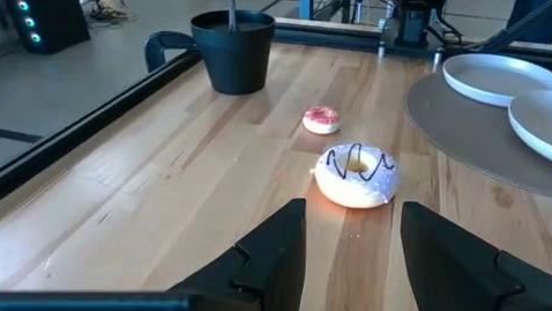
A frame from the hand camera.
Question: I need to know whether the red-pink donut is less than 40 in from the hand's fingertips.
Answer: Yes

